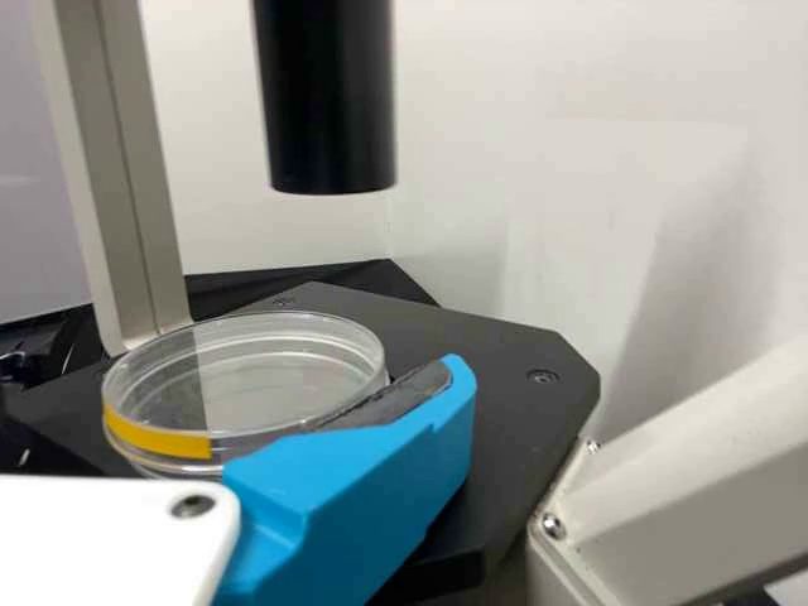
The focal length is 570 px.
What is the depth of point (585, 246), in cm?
48.4
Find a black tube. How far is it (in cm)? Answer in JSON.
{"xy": [330, 102], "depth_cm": 18.4}
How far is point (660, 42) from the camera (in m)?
0.376
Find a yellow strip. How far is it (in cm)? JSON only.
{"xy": [158, 437], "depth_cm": 16.3}
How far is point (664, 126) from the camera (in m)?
0.379
